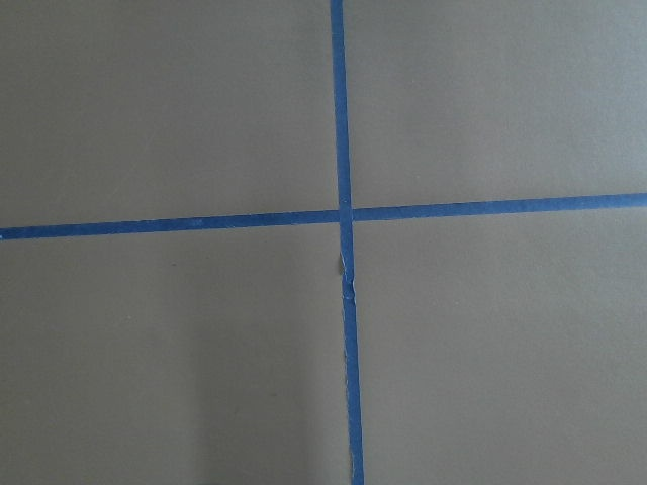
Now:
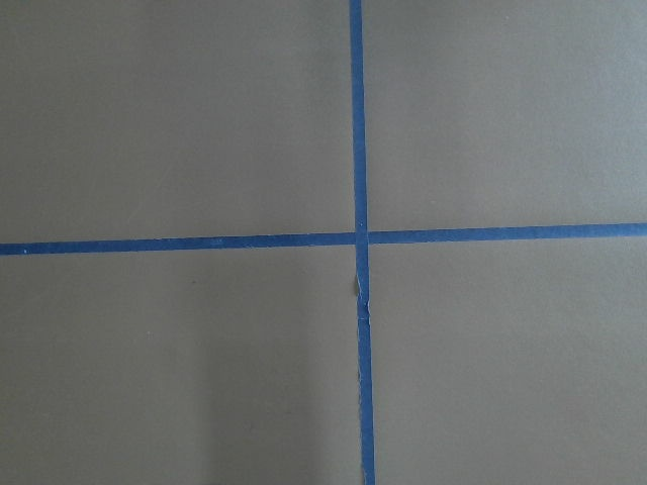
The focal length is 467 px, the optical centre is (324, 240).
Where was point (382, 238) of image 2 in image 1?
[366, 215]
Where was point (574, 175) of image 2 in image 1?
[563, 146]
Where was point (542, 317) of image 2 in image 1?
[531, 293]
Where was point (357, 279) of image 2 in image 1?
[341, 257]
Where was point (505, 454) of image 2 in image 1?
[496, 432]
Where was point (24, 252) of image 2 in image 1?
[1, 237]
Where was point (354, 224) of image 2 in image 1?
[337, 202]
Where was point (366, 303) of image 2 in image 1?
[351, 282]
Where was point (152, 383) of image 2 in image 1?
[133, 368]
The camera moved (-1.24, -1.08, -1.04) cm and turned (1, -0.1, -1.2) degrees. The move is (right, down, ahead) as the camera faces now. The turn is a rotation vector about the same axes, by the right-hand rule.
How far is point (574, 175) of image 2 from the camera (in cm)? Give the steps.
In image 1: (563, 146)
Lens distortion: small
Corrected for the turn = (563, 146) rotated by (-1, 0.1, 1.2) degrees = (565, 159)
Disparity in y = 159 - 175 = -16 px
Pixels from centre = 159 - 240 = -81 px
Depth = (focal length * move down - pixels from centre * move ahead) / disparity = (467 * (-1.08) - (-81) * (-1.04)) / (-16) = (-504.36 - 84.24) / (-16) = -588.6 / (-16) = 36.8 cm
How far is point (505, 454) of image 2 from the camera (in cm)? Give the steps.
In image 1: (496, 432)
Lens distortion: small
Corrected for the turn = (496, 432) rotated by (-1, 0.1, 1.2) degrees = (494, 445)
Disparity in x = 494 - 505 = -11 px
Pixels from centre = 494 - 324 = 170 px
Depth = (focal length * move right - pixels from centre * move ahead) / disparity = (467 * (-1.24) - 170 * (-1.04)) / (-11) = (-579.08 - (-176.8)) / (-11) = -402.28 / (-11) = 36.6 cm
